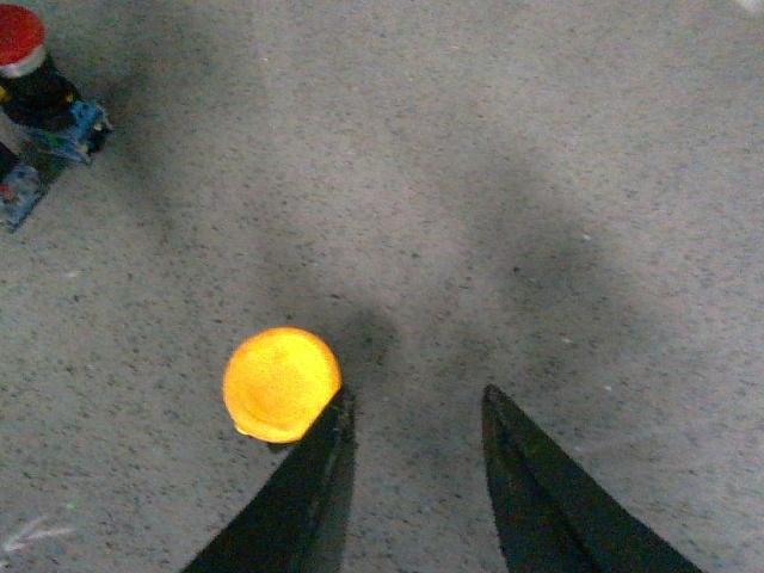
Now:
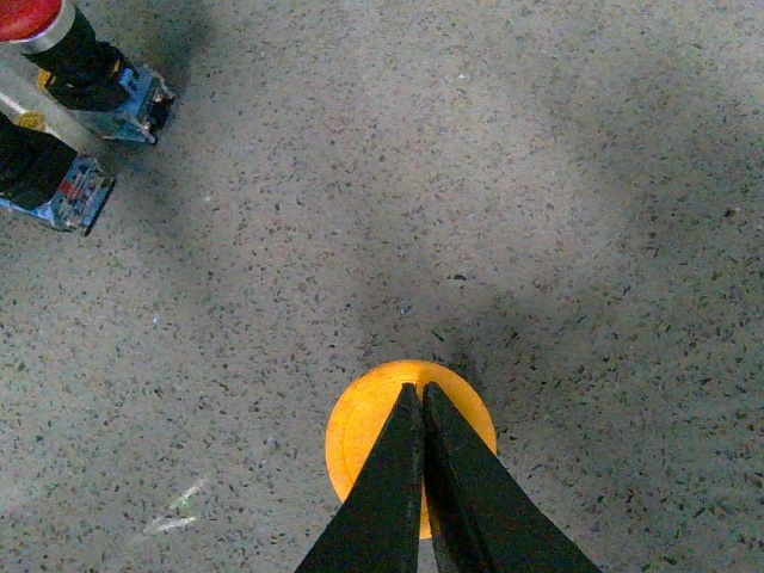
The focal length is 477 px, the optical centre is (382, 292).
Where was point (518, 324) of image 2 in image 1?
[373, 332]
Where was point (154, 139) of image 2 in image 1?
[90, 159]
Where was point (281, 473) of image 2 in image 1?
[177, 437]
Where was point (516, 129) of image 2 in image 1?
[385, 195]
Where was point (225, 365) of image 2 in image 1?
[135, 351]
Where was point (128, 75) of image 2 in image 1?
[79, 106]
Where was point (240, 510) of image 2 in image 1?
[137, 467]
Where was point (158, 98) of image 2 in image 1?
[98, 127]
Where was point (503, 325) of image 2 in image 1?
[361, 332]
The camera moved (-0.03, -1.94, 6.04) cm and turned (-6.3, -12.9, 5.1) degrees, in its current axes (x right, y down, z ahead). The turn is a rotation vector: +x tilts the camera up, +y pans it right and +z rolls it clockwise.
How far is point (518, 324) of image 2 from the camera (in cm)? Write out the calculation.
Same point in image 1: (373, 332)
Lens distortion: small
Corrected for the turn = (373, 332) rotated by (6.3, 12.9, -5.1) degrees = (483, 275)
Shift in y = 275 - 324 = -49 px
Pixels from centre = 275 - 292 = -17 px
Depth = (focal length · move down - pixels from centre · move ahead) / shift = (477 · (-1.94) - (-17) · 6.04) / (-49) = (-925.38 - (-102.68)) / (-49) = -822.7 / (-49) = 16.8 cm
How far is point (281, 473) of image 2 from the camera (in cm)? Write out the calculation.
Same point in image 1: (177, 437)
Lens distortion: small
Corrected for the turn = (177, 437) rotated by (6.3, 12.9, -5.1) degrees = (308, 385)
Shift in y = 385 - 473 = -88 px
Pixels from centre = 385 - 292 = 93 px
Depth = (focal length · move down - pixels from centre · move ahead) / shift = (477 · (-1.94) - 93 · 6.04) / (-88) = (-925.38 - 561.72) / (-88) = -1487.1 / (-88) = 16.9 cm
